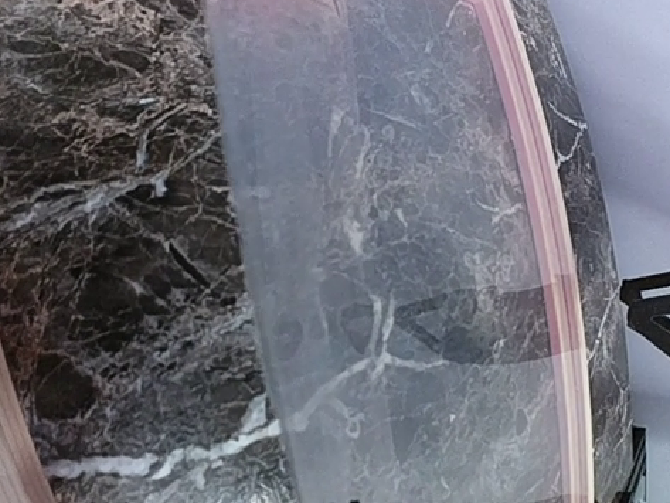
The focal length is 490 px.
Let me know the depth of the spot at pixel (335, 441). 16.0 centimeters
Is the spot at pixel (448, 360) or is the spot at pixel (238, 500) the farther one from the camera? the spot at pixel (448, 360)
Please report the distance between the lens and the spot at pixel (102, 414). 10.9 centimeters
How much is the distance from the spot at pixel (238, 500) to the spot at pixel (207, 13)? 15.6 centimeters
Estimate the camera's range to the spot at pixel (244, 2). 15.5 centimeters
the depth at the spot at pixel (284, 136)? 16.1 centimeters
